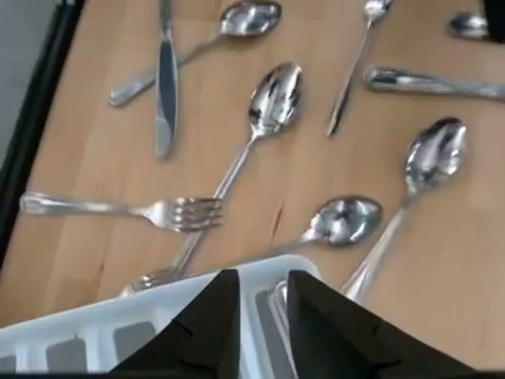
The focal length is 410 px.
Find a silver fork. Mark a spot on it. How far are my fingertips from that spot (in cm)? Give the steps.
Where the fingertips would meet: at (263, 291), depth ≈ 10.9 cm
Silver fork: at (183, 215), depth ≈ 34.4 cm
Ahead = object depth − fingertip depth = 34.4 − 10.9 = 23.5 cm
Right of the fingertips ≈ -4.5 cm
Down from the fingertips ≈ -2.4 cm
Total distance = √(ahead² + right² + down²) = √(23.5² + (-4.5)² + (-2.4)²) = 24.0 cm
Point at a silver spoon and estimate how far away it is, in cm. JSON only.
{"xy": [466, 24], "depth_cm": 34.8}
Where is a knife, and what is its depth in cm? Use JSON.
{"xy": [166, 109], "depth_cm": 36.6}
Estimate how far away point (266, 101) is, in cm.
34.7
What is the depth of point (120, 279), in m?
0.342
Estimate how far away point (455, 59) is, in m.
0.344
